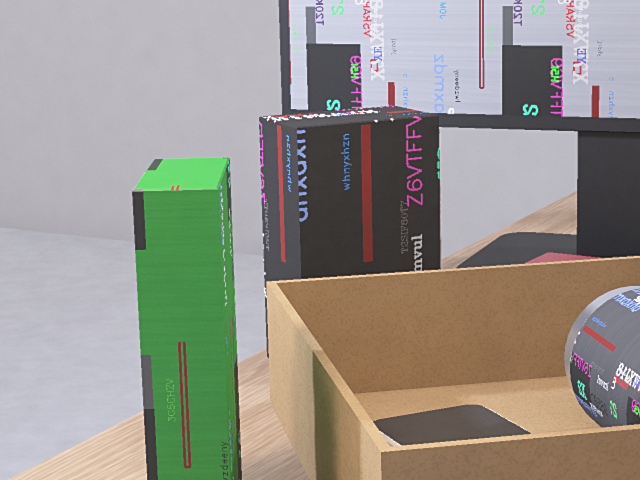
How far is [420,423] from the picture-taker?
0.823 m

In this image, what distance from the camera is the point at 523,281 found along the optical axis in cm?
91.0

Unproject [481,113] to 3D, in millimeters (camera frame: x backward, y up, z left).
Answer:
(-1225, 103, -132)

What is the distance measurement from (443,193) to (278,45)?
639 mm

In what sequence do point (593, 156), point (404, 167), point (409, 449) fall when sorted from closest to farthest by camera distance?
point (409, 449) < point (404, 167) < point (593, 156)

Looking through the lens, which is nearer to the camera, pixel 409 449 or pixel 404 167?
pixel 409 449

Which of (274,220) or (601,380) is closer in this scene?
(601,380)

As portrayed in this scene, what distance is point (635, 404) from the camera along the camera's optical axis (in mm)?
717

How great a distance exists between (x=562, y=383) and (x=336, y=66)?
44.4 centimetres

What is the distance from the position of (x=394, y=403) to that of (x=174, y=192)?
286mm

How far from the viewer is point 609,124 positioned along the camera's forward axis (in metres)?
1.186

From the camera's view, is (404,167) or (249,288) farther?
(249,288)

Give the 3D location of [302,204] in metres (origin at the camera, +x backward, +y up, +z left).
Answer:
(-0.916, 0.022, 0.011)

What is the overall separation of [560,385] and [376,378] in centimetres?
11.2

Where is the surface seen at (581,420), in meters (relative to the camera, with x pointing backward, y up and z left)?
(-0.846, -0.102, -0.148)

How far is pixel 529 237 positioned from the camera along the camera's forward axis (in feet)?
4.258

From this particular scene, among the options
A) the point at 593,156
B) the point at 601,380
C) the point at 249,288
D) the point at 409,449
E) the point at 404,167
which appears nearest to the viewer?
the point at 409,449

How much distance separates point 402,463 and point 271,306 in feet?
0.928

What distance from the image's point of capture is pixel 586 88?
46.73 inches

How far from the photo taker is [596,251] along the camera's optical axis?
4.006 feet

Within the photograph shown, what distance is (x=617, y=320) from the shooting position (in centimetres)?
77.4

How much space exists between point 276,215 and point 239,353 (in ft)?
8.014

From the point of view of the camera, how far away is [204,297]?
2.149 ft
